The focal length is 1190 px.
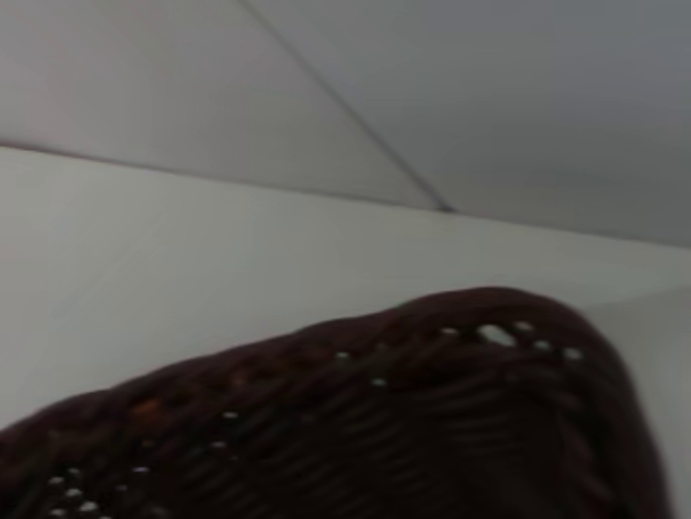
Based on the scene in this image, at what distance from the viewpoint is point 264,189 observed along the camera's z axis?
43.6 centimetres

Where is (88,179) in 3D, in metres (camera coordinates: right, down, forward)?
(-0.099, -0.031, 0.477)

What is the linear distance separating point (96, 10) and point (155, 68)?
3.1 cm

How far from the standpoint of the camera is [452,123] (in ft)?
1.047

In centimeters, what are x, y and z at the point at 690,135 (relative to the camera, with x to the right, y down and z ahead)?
(8.1, -2.9, 28.0)

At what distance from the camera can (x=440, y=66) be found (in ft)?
0.943

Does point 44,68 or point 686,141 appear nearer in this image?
point 686,141

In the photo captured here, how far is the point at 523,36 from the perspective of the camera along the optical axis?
25.9 cm

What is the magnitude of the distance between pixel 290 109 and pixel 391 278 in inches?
2.83

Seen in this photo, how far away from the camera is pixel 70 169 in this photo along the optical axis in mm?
483

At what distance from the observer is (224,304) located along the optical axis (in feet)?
1.386

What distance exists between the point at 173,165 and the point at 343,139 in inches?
4.26

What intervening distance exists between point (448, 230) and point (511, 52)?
0.426 ft

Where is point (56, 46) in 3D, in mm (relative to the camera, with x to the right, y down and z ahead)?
(-85, -63, 368)

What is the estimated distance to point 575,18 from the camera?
244 millimetres

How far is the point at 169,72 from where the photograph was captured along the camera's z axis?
13.94 inches

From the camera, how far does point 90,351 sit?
44.2cm

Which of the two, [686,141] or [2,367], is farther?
[2,367]

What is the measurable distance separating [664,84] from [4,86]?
0.815 feet

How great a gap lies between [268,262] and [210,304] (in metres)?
0.025
